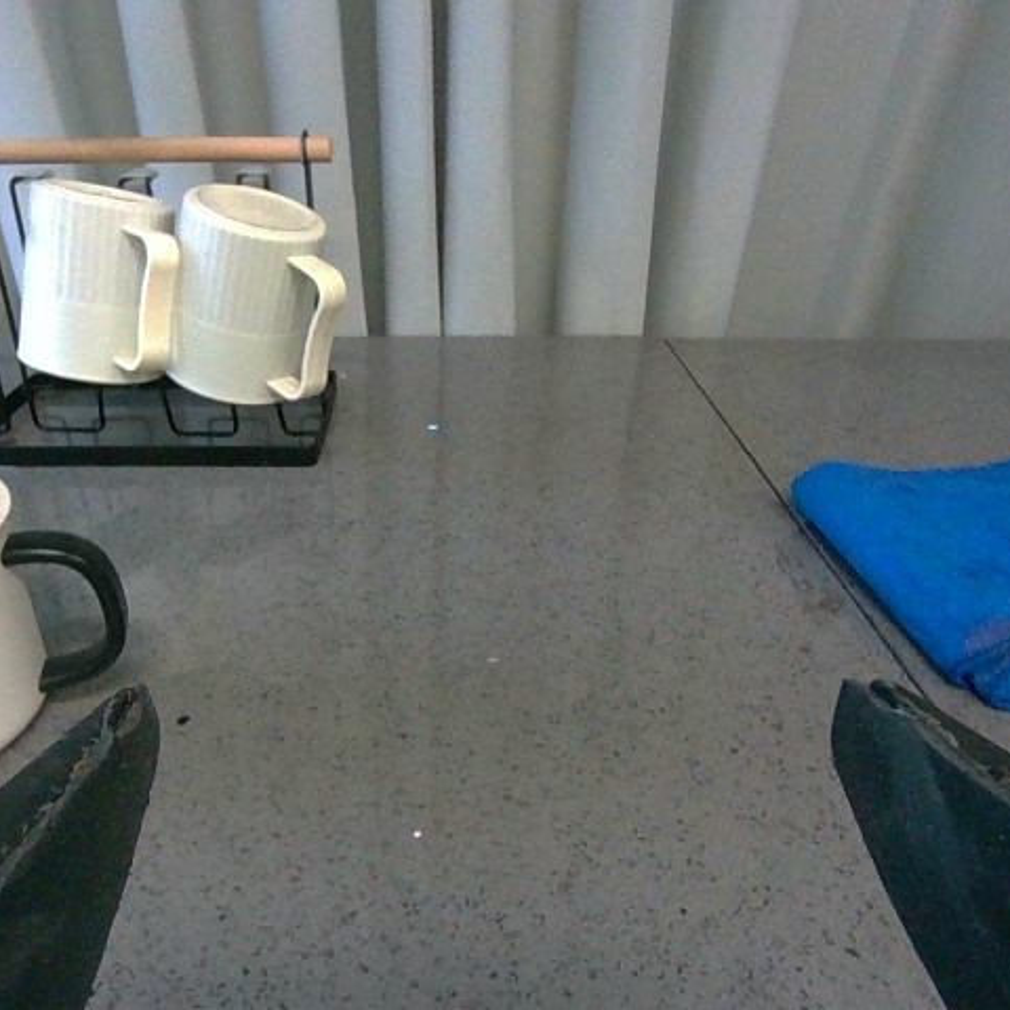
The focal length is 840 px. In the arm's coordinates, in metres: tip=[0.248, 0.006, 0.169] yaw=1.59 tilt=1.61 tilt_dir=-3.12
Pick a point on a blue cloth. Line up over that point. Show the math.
Blue cloth: pixel (964, 552)
Going straight down, the gripper lands: below the image
Gap right in the image ~ 0.245 m
Gap up in the image ~ 0.254 m
Image right, in the arm's axes = (cos(yaw), sin(yaw)) = (cos(1.59), sin(1.59)) = (-0.019, 1.000)
Image up, in the arm's axes = (-sin(yaw), cos(yaw)) = (-1.000, -0.019)
Move = gap right * image right + gap up * image up = 0.245 * (-0.019, 1.000) + 0.254 * (-1.000, -0.019) = (-0.259, 0.240) m
Target = tip + move = (0.248, 0.006) + (-0.259, 0.240) = (-0.011, 0.246) m
Length of the move = sqrt((-0.259)**2 + 0.240**2) = 0.353 m
Lined up before the move (within 0.02 m)? 0.353 >= 0.02, so no
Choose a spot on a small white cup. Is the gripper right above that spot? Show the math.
Small white cup: pixel (99, 264)
Going straight down, the gripper lands: below the image
Gap right in the image ~ -0.169 m
Gap up in the image ~ 0.367 m
Image right, in the arm's axes = (cos(yaw), sin(yaw)) = (cos(1.59), sin(1.59)) = (-0.019, 1.000)
Image up, in the arm's axes = (-sin(yaw), cos(yaw)) = (-1.000, -0.019)
Move = gap right * image right + gap up * image up = -0.169 * (-0.019, 1.000) + 0.367 * (-1.000, -0.019) = (-0.364, -0.176) m
Target = tip + move = (0.248, 0.006) + (-0.364, -0.176) = (-0.116, -0.170) m
Length of the move = sqrt((-0.364)**2 + (-0.176)**2) = 0.404 m
Lined up (within 0.02 m)? 0.404 >= 0.02, so no
